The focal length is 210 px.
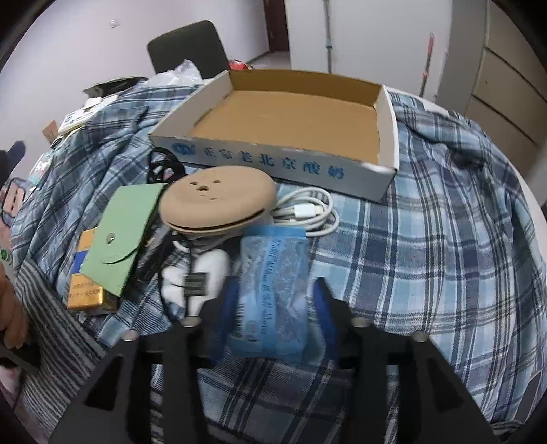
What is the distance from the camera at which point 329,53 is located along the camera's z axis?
0.875 metres

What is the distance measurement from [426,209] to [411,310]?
0.091 m

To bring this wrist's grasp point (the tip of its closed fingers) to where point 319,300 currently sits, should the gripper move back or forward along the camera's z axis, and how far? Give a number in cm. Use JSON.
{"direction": "back", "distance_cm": 3.0}

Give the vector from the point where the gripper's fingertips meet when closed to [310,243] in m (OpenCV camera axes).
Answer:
(0.026, -0.026, 0.019)

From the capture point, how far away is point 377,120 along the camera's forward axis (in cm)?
21.9

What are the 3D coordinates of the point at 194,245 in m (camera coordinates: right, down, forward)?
(-0.051, 0.011, 0.131)

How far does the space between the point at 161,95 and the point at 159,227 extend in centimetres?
27.4

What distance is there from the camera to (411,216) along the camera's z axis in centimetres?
14.9

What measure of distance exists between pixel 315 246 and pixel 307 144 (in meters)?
0.111

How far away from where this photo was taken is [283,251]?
0.117m

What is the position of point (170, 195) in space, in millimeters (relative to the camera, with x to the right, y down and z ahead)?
(-69, -22, 129)

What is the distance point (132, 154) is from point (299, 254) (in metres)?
0.261

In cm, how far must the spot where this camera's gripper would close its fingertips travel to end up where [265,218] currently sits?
4.3

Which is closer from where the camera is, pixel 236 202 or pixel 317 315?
pixel 317 315

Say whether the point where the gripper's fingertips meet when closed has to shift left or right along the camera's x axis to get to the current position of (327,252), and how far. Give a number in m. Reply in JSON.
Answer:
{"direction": "right", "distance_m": 0.037}

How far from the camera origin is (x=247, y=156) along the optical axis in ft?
0.547

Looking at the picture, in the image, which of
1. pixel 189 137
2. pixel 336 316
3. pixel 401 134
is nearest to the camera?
pixel 336 316

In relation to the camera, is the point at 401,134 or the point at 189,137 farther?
the point at 401,134

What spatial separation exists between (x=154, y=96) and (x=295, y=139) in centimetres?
26.4

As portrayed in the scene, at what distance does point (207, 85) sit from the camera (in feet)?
0.772

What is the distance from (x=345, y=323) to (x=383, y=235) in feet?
0.307

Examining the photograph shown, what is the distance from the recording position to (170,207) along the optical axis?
4.70 inches

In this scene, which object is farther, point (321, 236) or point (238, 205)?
point (321, 236)

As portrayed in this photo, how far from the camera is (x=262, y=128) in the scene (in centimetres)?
22.2

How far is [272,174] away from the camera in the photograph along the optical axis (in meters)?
0.177

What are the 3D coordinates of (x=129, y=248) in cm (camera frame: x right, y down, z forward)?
(-10.2, 1.5, 12.5)

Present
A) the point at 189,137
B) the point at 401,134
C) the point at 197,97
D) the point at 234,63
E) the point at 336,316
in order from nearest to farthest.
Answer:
1. the point at 336,316
2. the point at 189,137
3. the point at 401,134
4. the point at 197,97
5. the point at 234,63
